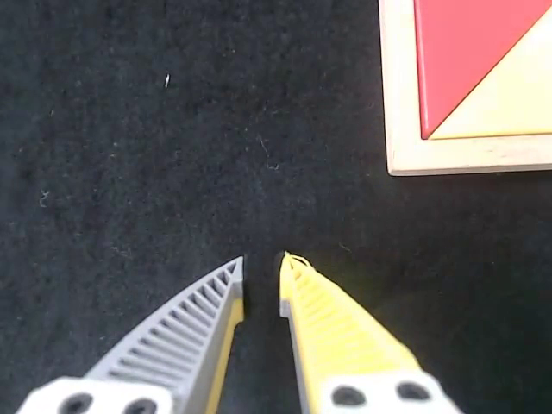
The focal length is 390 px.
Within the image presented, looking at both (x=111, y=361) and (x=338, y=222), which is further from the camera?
(x=338, y=222)

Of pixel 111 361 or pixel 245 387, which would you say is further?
pixel 245 387

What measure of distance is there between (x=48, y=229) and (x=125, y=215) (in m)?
0.029

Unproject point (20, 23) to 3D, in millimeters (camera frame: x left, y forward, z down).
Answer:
(97, 154, -70)

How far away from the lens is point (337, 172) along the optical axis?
0.136 metres

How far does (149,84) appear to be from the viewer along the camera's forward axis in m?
0.146

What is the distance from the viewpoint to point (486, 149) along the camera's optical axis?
13.1 centimetres

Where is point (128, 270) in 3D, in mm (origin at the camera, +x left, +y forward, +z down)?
(49, 139, 24)

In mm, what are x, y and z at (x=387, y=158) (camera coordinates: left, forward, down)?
(-42, 136, -15)

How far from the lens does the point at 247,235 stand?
13.6 centimetres

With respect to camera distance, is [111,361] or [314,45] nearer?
[111,361]

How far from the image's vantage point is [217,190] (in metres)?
0.139

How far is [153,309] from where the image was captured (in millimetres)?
137

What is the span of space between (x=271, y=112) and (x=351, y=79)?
31mm

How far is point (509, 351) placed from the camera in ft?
0.414

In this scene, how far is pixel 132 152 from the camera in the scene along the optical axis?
0.143m

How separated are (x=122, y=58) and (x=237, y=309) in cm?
10.2

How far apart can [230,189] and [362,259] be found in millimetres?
51

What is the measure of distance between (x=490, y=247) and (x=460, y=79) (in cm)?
5.7

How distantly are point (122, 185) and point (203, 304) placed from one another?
62 mm

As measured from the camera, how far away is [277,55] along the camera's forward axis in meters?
0.143
